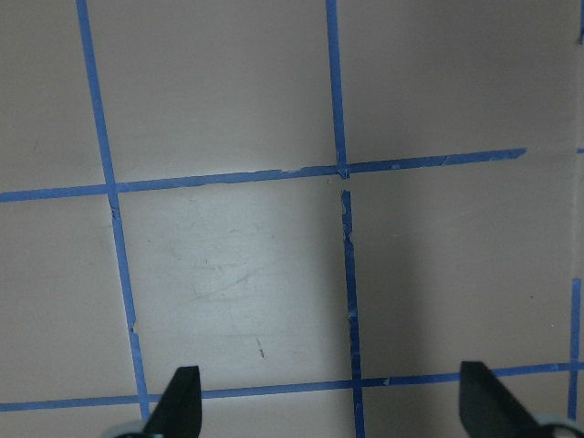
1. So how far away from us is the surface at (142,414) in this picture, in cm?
Approx. 47.9 centimetres
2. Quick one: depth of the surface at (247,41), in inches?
Approx. 16.0 inches
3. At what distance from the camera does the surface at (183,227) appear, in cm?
Approx. 44.0 centimetres
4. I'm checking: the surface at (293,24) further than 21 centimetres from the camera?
Yes
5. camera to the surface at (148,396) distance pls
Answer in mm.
Approx. 475 millimetres
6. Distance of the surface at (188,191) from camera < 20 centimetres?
No
